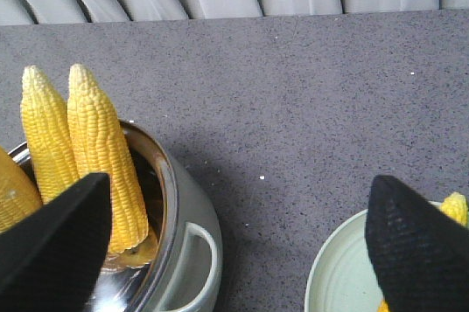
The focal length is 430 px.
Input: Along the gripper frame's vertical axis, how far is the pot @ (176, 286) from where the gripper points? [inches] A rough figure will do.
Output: You'd move 7 in down.
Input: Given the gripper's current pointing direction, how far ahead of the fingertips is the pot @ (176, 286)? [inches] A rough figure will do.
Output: Around 6 in to go.
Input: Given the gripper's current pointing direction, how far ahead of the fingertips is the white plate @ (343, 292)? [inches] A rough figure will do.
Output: Around 8 in to go.
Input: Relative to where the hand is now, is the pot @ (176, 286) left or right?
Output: I'm going with left.
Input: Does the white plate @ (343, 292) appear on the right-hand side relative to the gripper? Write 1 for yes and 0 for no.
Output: 1
